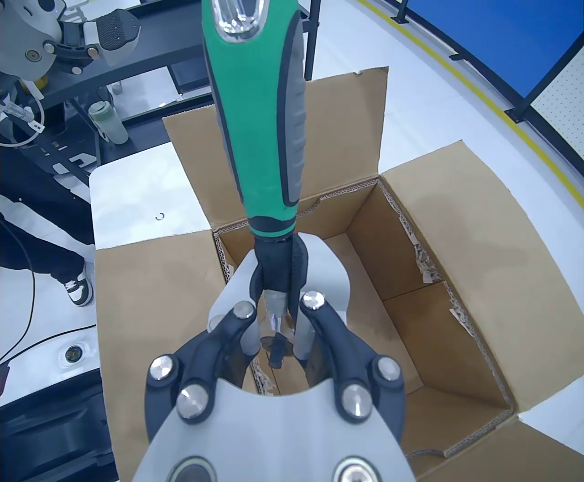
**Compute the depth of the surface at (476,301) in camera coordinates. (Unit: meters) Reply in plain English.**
The surface at (476,301) appears at a camera distance of 0.223 meters.

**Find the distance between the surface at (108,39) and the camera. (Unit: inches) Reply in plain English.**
From the viewpoint of this photo, the surface at (108,39) is 7.3 inches away.

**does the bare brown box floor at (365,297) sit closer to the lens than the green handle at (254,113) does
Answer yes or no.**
no

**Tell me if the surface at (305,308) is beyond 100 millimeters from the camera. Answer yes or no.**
no

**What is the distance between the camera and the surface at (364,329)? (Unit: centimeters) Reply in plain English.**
In camera coordinates, the surface at (364,329) has a depth of 36.4 centimeters.

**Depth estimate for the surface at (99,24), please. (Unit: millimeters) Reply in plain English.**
The depth of the surface at (99,24) is 182 millimeters.

